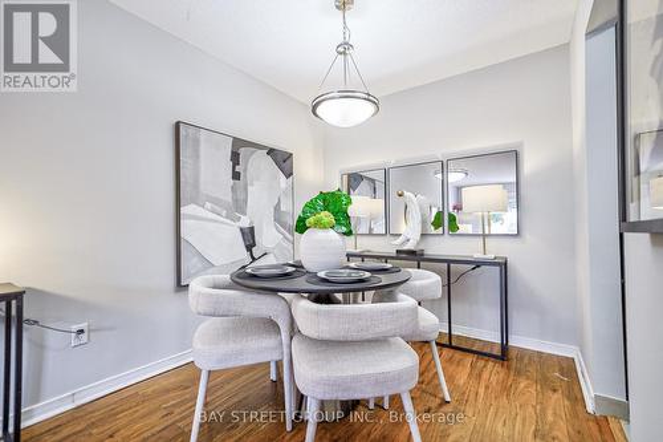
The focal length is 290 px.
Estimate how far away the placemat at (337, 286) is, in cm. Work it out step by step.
Edges: (306, 282), (380, 285)
Real span ≈ 34.1 cm
Apparent span = √((380 - 306)² + (285 - 282)²) = 74 px
Distance = focal length · real span / apparent span = 290 · 34.1 / 74 = 133.6 cm
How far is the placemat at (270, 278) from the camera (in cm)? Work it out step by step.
Edges: (235, 275), (304, 275)
Real span ≈ 37.0 cm
Apparent span = 304 - 235 = 69 px
Distance = focal length · real span / apparent span = 290 · 37.0 / 69 = 155.5 cm
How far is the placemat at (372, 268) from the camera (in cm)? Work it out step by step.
Edges: (346, 265), (401, 270)
Real span ≈ 32.3 cm
Apparent span = √((401 - 346)² + (270 - 265)²) = 55 px
Distance = focal length · real span / apparent span = 290 · 32.3 / 55 = 170.3 cm
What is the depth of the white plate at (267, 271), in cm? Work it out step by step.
Edges: (245, 271), (297, 269)
Real span ≈ 28.5 cm
Apparent span = √((297 - 245)² + (271 - 269)²) = 52 px
Distance = focal length · real span / apparent span = 290 · 28.5 / 52 = 158.9 cm
